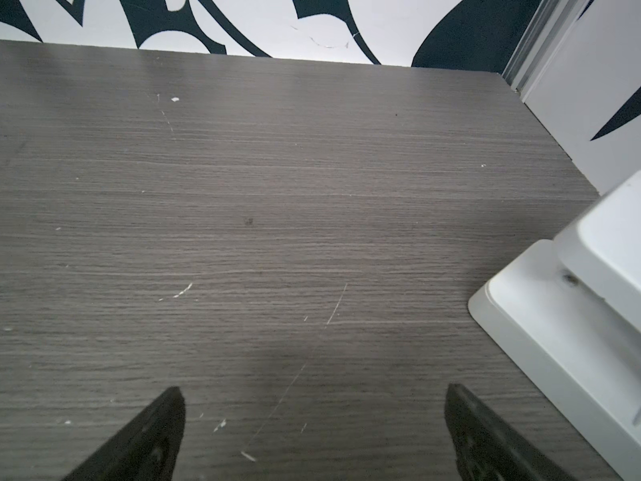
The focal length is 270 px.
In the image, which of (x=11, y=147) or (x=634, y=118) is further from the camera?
(x=634, y=118)

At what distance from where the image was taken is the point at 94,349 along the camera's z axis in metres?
0.139

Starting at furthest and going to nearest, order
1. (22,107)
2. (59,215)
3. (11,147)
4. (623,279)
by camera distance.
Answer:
(22,107) → (11,147) → (59,215) → (623,279)

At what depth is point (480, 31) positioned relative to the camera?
1.182ft

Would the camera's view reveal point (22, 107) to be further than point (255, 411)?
Yes

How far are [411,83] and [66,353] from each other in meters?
0.399

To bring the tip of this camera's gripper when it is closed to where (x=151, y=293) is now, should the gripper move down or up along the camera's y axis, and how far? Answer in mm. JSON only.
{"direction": "up", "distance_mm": 22}

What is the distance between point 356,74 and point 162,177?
0.264 meters

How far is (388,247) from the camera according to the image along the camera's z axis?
191 millimetres

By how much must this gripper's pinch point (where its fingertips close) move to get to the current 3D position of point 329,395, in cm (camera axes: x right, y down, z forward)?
(0.7, 2.2, 4.2)

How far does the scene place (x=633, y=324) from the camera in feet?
0.331

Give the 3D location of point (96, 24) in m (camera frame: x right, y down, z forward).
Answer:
(-0.297, -0.268, 0.354)

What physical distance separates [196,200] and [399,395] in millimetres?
181

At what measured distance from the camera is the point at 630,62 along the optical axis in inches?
11.36

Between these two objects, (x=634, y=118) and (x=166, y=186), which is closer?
(x=166, y=186)

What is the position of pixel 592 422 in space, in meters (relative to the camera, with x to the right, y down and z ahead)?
(0.126, 0.078, 0.125)

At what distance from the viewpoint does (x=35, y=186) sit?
19.8 centimetres

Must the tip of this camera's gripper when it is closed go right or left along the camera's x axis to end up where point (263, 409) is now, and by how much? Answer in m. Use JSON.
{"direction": "left", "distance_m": 0.026}

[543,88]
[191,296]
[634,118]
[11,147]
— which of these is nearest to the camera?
[191,296]

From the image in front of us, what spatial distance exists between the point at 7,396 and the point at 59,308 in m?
0.042

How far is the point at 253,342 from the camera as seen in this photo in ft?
0.483

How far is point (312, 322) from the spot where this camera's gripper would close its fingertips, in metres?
0.063

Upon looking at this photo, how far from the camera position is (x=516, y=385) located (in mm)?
146

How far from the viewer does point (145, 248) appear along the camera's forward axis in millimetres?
175

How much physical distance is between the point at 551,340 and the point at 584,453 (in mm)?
51

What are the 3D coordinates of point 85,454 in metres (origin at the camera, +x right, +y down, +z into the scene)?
(-0.102, 0.087, 0.115)

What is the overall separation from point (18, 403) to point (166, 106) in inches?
9.75
